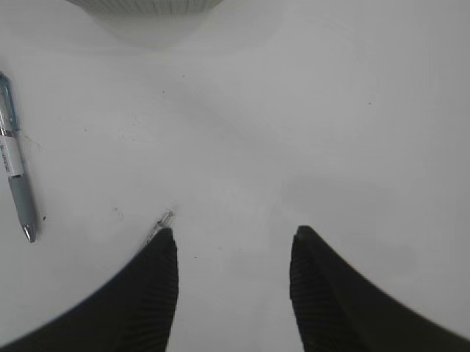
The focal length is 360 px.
Question: How much do the fingers need to go left or right to get in line with the blue-grey pen at column 20, row 187, in mm?
Answer: 165 mm left

Question: In gripper-forward terms, how far away is the blue-grey pen at column 20, row 187 from the tips, in mm?
Answer: 157 mm

